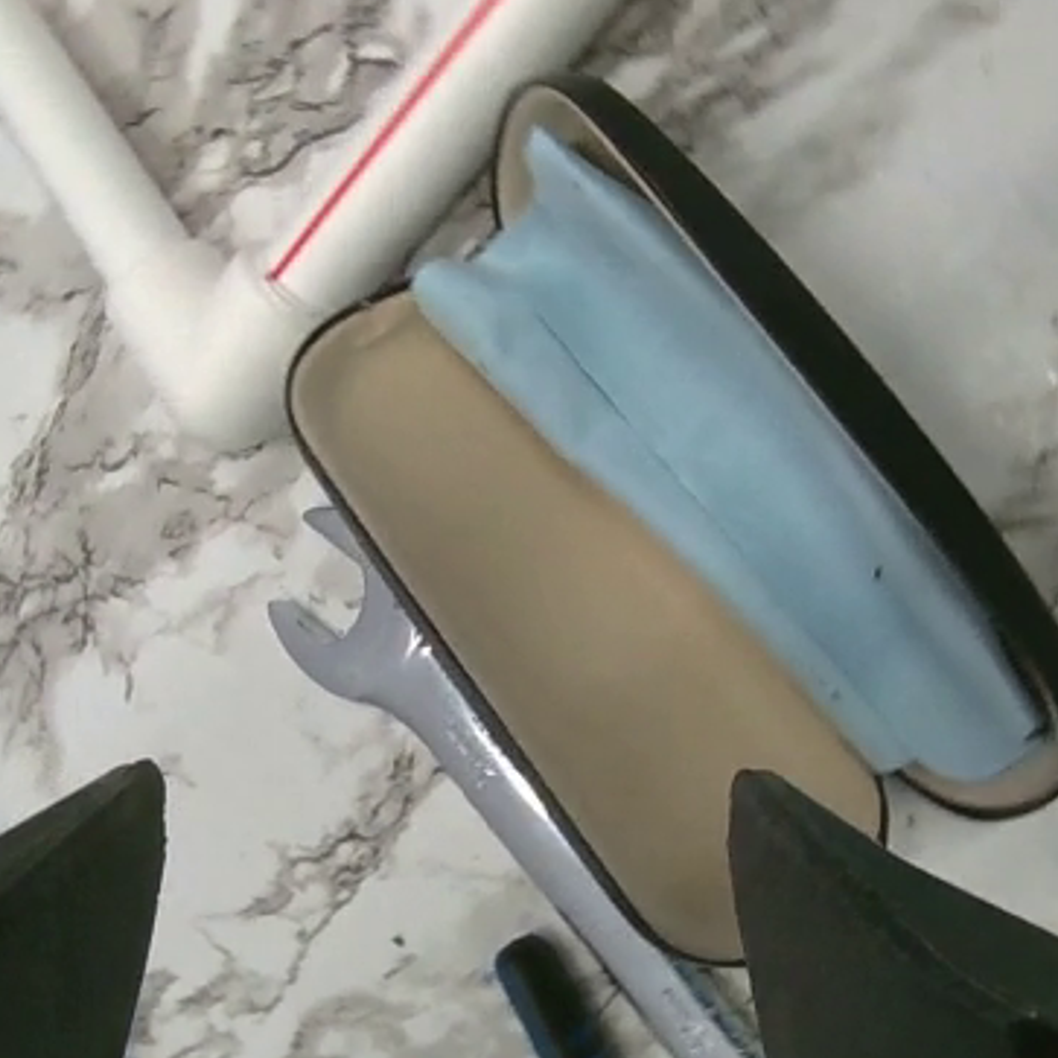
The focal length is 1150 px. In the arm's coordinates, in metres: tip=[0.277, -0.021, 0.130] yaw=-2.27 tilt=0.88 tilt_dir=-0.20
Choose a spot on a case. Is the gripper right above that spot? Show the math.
Case: at (619, 680)
Spot straight below the gripper: (703, 690)
Gap right in the image ≈ -0.015 m
Gap up in the image ≈ 0.002 m
Image right, in the arm's axes = (cos(yaw), sin(yaw)) = (cos(-2.27), sin(-2.27)) = (-0.644, -0.765)
Image up, in the arm's axes = (-sin(yaw), cos(yaw)) = (0.765, -0.644)
Move = gap right × image right + gap up × image up = -0.015 × (-0.644, -0.765) + 0.002 × (0.765, -0.644) = (0.011, 0.010) m
Goal = tip + move = (0.277, -0.021) + (0.011, 0.010) = (0.288, -0.011) m
Distance to move = √(0.011² + 0.010²) = 0.015 m
Lined up (within 0.02 m)? 0.015 < 0.02, so yes
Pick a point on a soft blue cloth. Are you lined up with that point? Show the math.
Soft blue cloth: at (587, 313)
Spot straight below the gripper: (703, 690)
Gap right in the image ≈ -0.026 m
Gap up in the image ≈ 0.076 m
Image right, in the arm's axes = (cos(yaw), sin(yaw)) = (cos(-2.27), sin(-2.27)) = (-0.644, -0.765)
Image up, in the arm's axes = (-sin(yaw), cos(yaw)) = (0.765, -0.644)
Move = gap right × image right + gap up × image up = -0.026 × (-0.644, -0.765) + 0.076 × (0.765, -0.644) = (0.075, -0.029) m
Goal = tip + move = (0.277, -0.021) + (0.075, -0.029) = (0.352, -0.050) m
Distance to move = √(0.075² + (-0.029)²) = 0.080 m
Lined up (within 0.02 m)? 0.080 ≥ 0.02, so no
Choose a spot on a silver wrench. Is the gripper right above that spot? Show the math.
Silver wrench: at (386, 665)
Spot straight below the gripper: (703, 690)
Gap right in the image ≈ -0.088 m
Gap up in the image ≈ -0.003 m
Image right, in the arm's axes = (cos(yaw), sin(yaw)) = (cos(-2.27), sin(-2.27)) = (-0.644, -0.765)
Image up, in the arm's axes = (-sin(yaw), cos(yaw)) = (0.765, -0.644)
Move = gap right × image right + gap up × image up = -0.088 × (-0.644, -0.765) + (-0.003) × (0.765, -0.644) = (0.054, 0.069) m
Goal = tip + move = (0.277, -0.021) + (0.054, 0.069) = (0.331, 0.048) m
Distance to move = √(0.054² + 0.069²) = 0.088 m
Lined up (within 0.02 m)? 0.088 ≥ 0.02, so no
